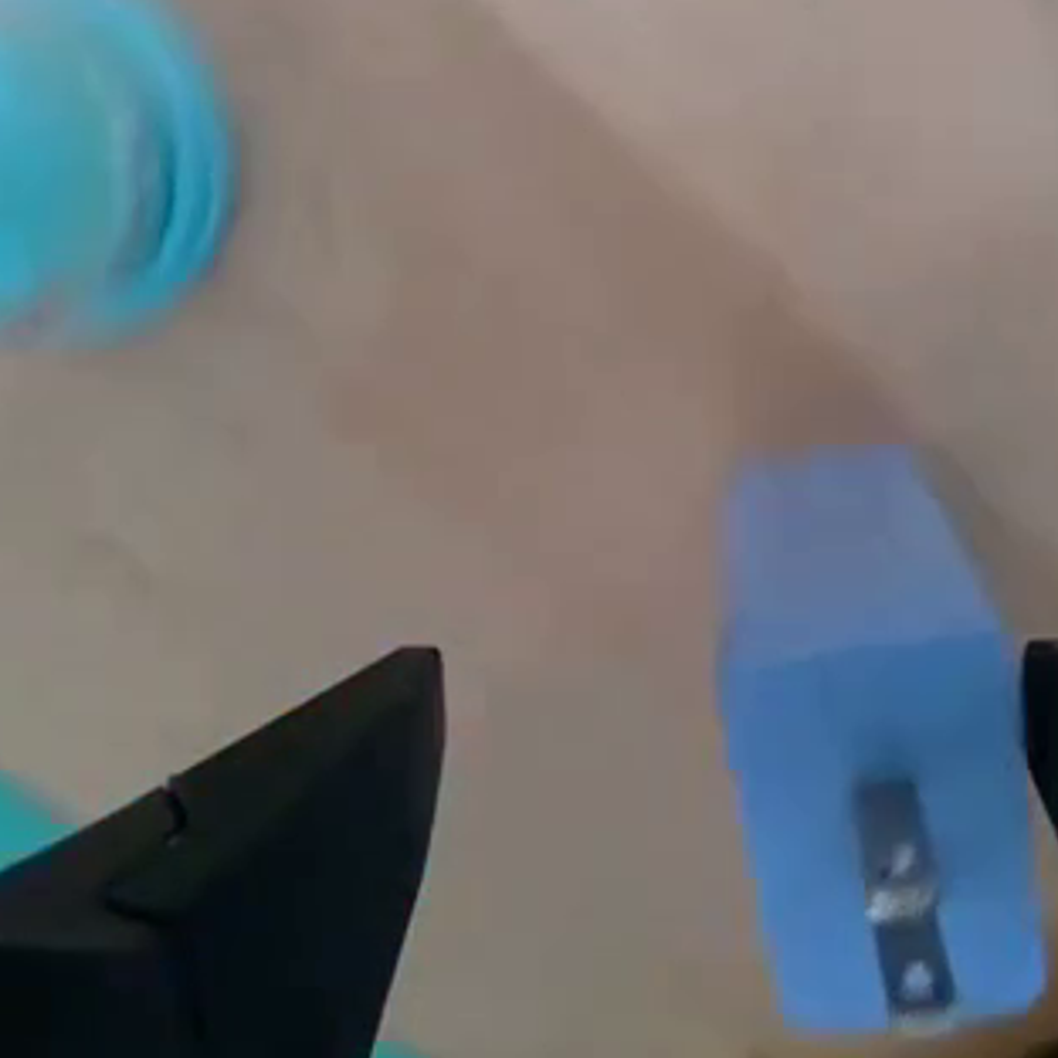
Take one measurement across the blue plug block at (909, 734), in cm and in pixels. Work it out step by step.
Physical size ≈ 2.6 cm
Endpoints: (727, 754), (1017, 723)
Apparent size = √((1017 - 727)² + (754 - 723)²) = 292 px
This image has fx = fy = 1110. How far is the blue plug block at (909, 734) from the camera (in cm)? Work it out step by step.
Depth = focal length · physical size / apparent size = 1110 · 2.6 / 292 = 9.9 cm
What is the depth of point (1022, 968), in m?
0.100
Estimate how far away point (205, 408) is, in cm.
15.3
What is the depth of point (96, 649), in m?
0.168
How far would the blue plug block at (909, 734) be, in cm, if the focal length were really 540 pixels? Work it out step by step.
Depth = focal length · physical size / apparent size = 540 · 2.6 / 292 = 4.8 cm
